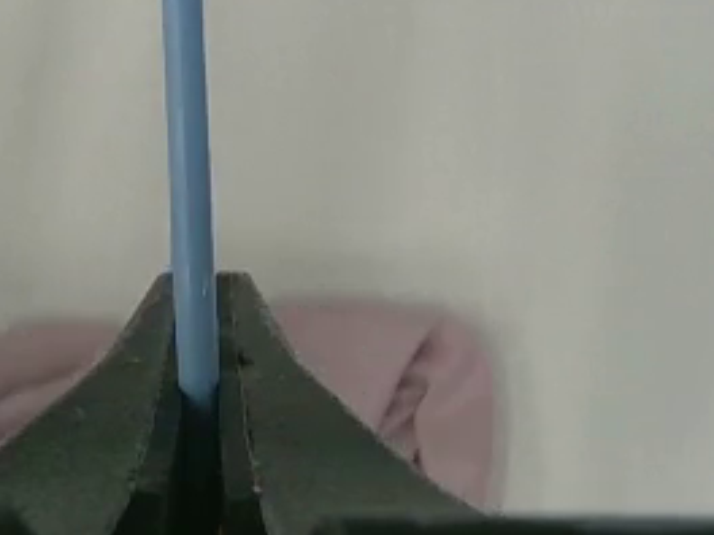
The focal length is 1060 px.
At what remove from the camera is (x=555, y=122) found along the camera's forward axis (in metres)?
0.455

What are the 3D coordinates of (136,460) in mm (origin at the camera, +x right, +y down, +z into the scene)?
(-17, 15, 83)

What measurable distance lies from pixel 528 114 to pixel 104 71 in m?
0.199

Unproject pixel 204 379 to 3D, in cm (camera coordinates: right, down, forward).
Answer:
(-1.5, 1.1, 10.2)

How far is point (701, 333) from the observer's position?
43.1 centimetres

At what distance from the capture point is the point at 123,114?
0.488m

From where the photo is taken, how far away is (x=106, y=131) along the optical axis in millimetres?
488

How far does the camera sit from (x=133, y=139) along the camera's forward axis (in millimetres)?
484

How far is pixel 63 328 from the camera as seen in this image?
0.455 meters

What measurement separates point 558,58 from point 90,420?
0.399m

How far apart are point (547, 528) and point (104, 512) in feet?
0.135

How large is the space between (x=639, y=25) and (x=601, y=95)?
3.6cm

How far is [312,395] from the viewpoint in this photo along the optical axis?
0.100 m

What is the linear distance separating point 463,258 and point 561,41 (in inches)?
4.07

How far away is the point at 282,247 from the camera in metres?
0.464

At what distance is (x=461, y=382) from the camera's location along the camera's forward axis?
1.363 ft

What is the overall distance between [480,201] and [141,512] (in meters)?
0.390

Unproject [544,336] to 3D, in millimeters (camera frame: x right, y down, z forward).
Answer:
(74, 26, 440)
